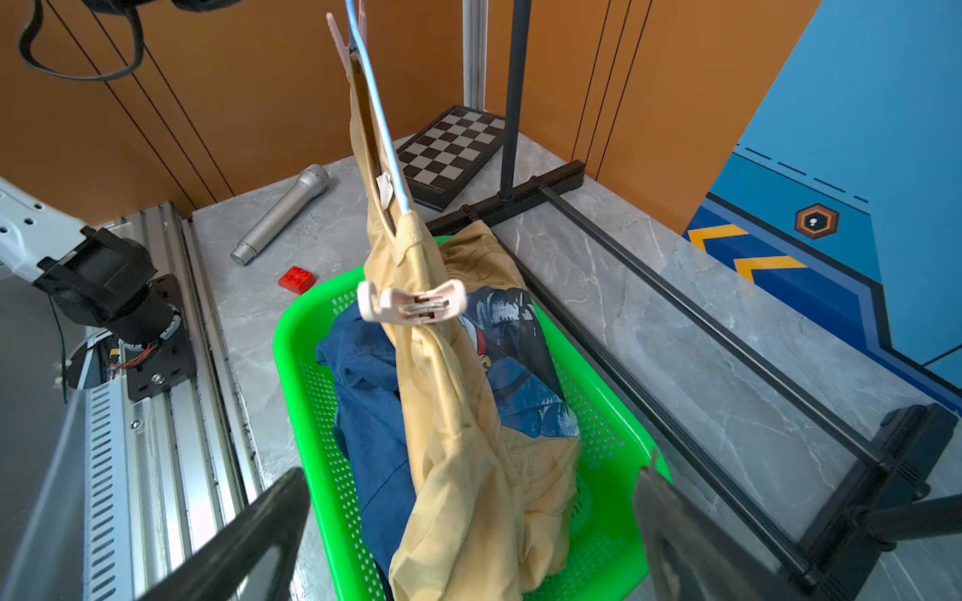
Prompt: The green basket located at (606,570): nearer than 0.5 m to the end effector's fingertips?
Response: Yes

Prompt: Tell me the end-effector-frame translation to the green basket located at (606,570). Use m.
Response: Right by 0.098 m, then down by 0.190 m, then forward by 0.073 m

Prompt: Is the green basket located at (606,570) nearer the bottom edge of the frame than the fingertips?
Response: Yes

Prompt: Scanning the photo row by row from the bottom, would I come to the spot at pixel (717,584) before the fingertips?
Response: Yes

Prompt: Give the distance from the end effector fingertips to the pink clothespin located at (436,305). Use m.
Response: About 0.073 m

